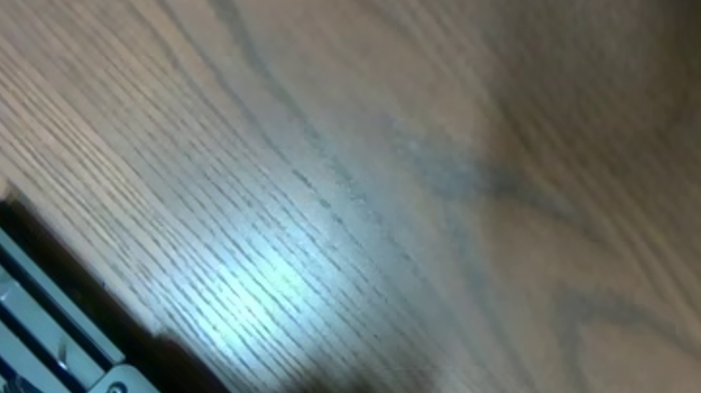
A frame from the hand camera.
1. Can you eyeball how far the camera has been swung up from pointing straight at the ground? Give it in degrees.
8
